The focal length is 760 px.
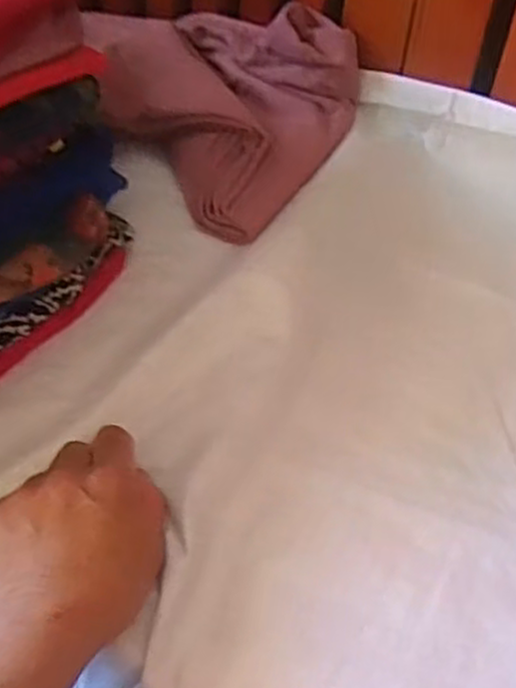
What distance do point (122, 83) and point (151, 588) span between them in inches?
14.74

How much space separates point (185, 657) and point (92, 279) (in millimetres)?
256

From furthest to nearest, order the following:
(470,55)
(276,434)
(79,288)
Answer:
(470,55), (79,288), (276,434)

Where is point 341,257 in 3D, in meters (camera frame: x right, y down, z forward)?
(0.058, -0.060, 0.531)

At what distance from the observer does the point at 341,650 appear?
387 millimetres

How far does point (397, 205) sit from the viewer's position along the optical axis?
1.849 feet

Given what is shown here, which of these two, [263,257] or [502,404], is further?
[263,257]

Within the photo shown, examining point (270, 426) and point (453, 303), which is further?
point (453, 303)

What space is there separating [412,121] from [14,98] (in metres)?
0.330

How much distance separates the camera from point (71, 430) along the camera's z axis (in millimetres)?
458

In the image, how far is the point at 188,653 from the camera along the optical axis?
388mm

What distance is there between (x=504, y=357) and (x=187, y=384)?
21.1 cm

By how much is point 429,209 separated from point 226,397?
220 mm

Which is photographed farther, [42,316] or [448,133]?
[448,133]

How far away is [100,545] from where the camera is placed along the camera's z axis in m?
0.374

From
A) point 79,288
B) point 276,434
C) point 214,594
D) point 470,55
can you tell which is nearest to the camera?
point 214,594

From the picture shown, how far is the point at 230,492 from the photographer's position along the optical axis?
440 mm

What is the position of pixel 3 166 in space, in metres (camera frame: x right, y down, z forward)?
(-0.140, -0.097, 0.434)

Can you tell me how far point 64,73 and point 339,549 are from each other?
0.315m

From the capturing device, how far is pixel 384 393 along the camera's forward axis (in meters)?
0.482

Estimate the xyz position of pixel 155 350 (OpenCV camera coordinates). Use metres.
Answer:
(-0.066, 0.005, 0.492)

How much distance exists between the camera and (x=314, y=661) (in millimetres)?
384

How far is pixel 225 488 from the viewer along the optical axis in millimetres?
441
